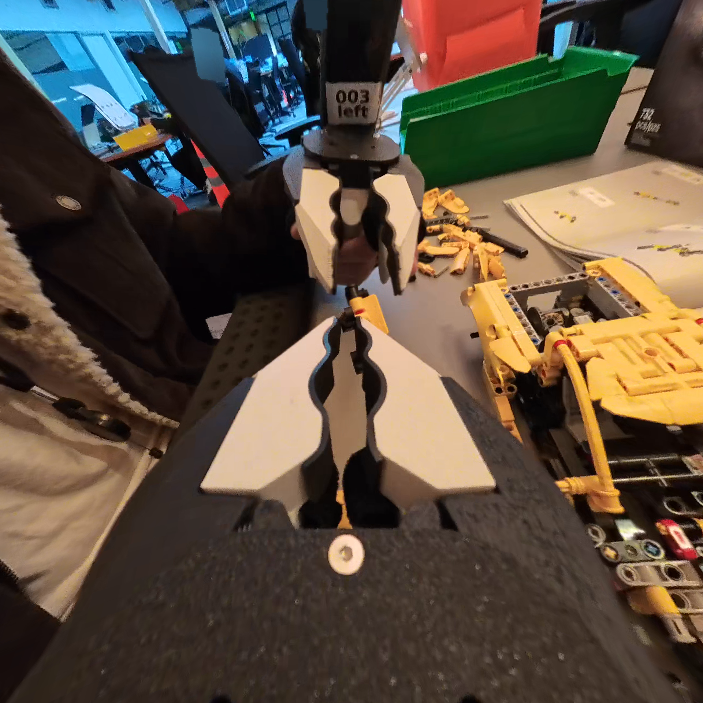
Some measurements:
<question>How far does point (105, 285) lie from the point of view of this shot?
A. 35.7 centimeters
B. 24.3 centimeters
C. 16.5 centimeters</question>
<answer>B.</answer>
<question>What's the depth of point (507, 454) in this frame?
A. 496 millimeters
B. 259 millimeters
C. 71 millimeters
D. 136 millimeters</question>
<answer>C.</answer>
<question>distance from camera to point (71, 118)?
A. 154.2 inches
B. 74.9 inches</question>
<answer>A.</answer>
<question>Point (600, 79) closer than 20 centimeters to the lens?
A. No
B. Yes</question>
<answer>A.</answer>
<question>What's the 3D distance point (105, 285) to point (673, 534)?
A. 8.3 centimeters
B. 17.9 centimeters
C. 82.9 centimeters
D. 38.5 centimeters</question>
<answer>D.</answer>
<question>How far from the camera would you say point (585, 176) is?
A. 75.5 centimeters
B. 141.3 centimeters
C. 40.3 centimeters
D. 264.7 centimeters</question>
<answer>C.</answer>
